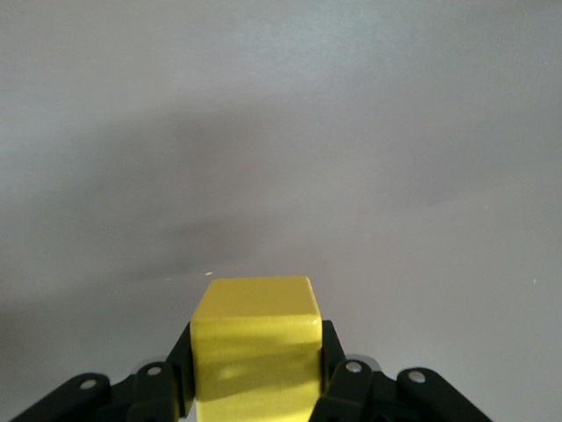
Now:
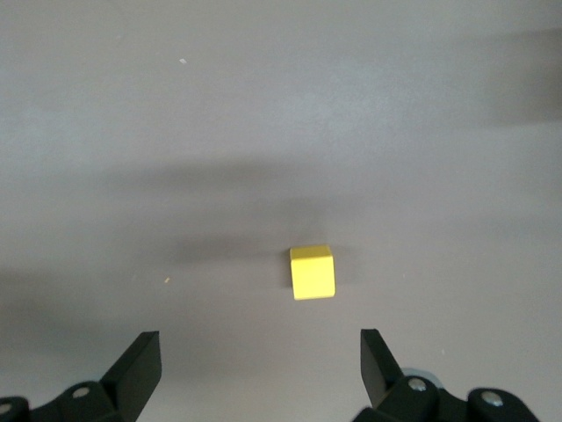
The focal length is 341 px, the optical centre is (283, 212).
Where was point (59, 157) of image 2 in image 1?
[31, 156]
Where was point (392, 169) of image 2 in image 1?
[462, 79]
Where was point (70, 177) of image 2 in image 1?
[54, 178]
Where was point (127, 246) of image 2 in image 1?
[150, 247]
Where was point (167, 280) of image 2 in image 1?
[207, 275]
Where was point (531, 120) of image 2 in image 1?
out of view
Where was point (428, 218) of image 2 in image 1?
[512, 133]
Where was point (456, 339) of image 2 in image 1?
[549, 266]
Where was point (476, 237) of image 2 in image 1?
out of view
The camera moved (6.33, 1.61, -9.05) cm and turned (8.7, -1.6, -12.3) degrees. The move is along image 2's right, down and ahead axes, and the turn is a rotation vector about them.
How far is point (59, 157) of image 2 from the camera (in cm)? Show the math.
Same point in image 1: (31, 156)
Lens distortion: small
Corrected for the turn = (31, 156) rotated by (-8.7, 1.6, 12.3) degrees = (63, 160)
Shift in x = 63 − 59 = 4 px, too small to triangulate
Depth by eye ≈ 42.1 cm
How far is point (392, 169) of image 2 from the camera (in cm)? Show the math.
Same point in image 1: (462, 79)
Lens distortion: small
Corrected for the turn = (462, 79) rotated by (-8.7, 1.6, 12.3) degrees = (486, 174)
Shift in x = 486 − 392 = 94 px
Pixels from centre = 486 − 283 = 203 px
Depth = (focal length × move right − pixels from centre × move ahead) / shift = (341 × 6.33 − 203 × (-9.05)) / 94 = (2158.53 − (-1837.15)) / 94 = 3995.68 / 94 = 42.5 cm
